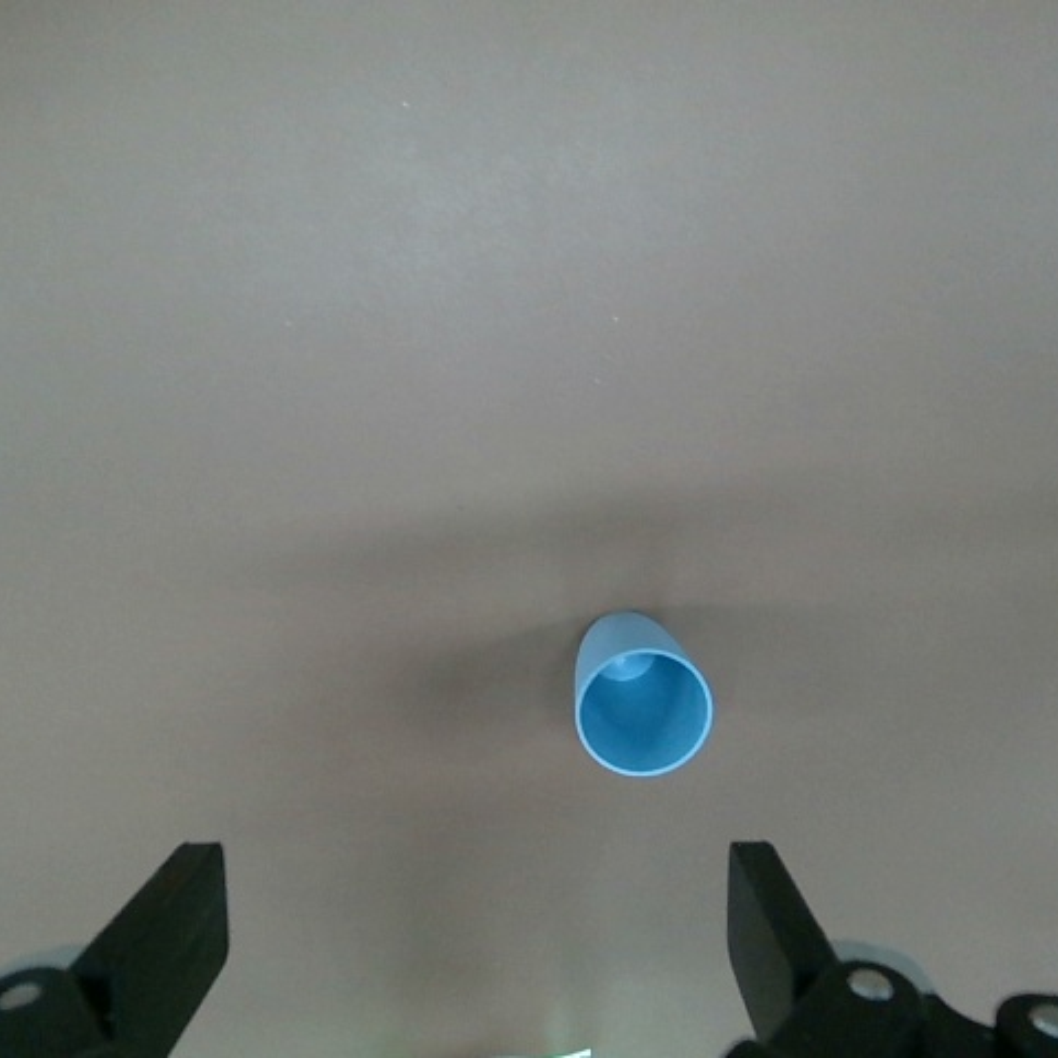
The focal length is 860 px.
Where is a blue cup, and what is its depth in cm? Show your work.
Pixel: (642, 695)
Edge pixels: (643, 616), (643, 776)
Size in pixels = 776 - 616 = 160 px
Actual size ≈ 10.2 cm
Depth = focal length × actual size / size in pixels = 860 × 10.2 / 160 = 54.8 cm
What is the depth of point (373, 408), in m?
0.54
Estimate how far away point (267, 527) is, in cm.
55.8
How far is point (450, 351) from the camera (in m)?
0.54
